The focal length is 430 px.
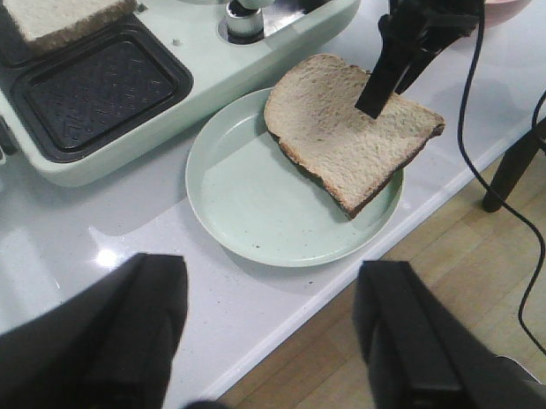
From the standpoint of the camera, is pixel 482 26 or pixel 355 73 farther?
pixel 355 73

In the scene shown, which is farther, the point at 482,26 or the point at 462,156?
the point at 462,156

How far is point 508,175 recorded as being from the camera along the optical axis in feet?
3.387

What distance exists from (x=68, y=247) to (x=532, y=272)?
1133 mm

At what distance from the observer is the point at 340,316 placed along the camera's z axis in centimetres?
109.1

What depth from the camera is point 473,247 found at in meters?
1.162

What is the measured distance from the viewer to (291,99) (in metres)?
0.390

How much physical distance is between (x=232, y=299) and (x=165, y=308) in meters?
0.249

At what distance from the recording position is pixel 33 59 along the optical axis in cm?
39.7

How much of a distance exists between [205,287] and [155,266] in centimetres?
24.1

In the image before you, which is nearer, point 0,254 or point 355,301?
point 355,301

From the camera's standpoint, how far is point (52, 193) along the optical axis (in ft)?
1.287

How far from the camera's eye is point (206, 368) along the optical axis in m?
0.314

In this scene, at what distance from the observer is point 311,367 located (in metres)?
1.040

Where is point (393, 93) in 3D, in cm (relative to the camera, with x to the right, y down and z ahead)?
(10.4, -9.5, 36.8)

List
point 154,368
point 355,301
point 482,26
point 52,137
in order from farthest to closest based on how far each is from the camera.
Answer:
point 52,137, point 482,26, point 355,301, point 154,368

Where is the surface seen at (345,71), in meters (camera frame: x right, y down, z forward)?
(0.065, -0.120, 0.387)

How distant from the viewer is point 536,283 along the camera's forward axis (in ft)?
3.634

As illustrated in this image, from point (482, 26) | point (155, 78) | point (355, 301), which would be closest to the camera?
point (355, 301)

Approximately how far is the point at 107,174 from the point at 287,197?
155mm

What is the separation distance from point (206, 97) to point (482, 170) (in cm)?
25.2

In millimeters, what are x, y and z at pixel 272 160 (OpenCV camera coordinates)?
(-1, -40, 392)

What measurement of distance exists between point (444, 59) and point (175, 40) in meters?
0.273
